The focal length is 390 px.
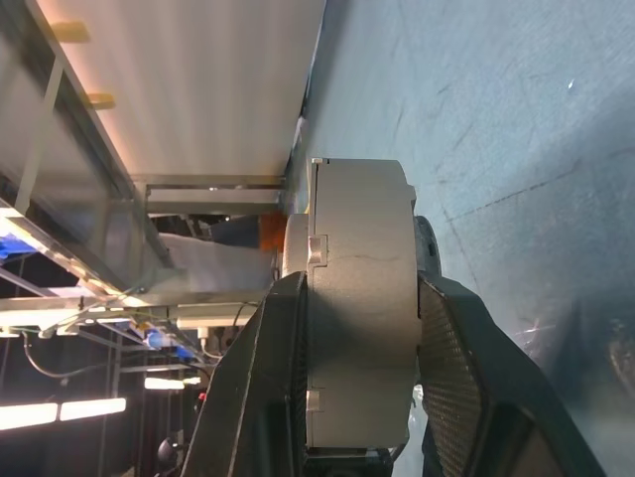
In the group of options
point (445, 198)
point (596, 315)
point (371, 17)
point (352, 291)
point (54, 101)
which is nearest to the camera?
point (352, 291)

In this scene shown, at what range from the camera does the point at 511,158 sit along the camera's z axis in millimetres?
176

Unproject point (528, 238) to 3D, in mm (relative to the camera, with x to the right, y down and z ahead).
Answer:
(92, 0, 166)

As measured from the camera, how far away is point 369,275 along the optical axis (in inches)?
3.48

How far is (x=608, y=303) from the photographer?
5.07 inches

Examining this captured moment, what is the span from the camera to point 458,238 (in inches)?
8.69

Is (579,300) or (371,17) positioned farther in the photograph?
(371,17)

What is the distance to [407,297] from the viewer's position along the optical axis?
87mm

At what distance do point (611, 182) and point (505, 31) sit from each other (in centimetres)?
9.2

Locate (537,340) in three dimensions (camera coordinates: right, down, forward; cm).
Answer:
(9.3, 4.2, 16.1)

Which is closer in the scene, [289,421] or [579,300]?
[289,421]

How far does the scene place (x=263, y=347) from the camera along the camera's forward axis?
0.227ft

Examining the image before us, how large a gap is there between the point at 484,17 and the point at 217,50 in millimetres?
662

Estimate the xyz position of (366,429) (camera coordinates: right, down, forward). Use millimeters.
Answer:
(13, 46, 93)

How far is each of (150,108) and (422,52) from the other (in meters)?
0.754

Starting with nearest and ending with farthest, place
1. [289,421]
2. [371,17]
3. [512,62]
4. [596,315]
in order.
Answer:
1. [289,421]
2. [596,315]
3. [512,62]
4. [371,17]

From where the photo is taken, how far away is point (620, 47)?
124mm

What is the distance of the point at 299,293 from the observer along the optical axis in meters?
0.080

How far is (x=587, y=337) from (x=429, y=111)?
0.168 metres

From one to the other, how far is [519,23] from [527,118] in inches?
1.67

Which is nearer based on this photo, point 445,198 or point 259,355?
point 259,355

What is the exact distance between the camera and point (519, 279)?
171mm

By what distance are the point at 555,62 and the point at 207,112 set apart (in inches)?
32.42
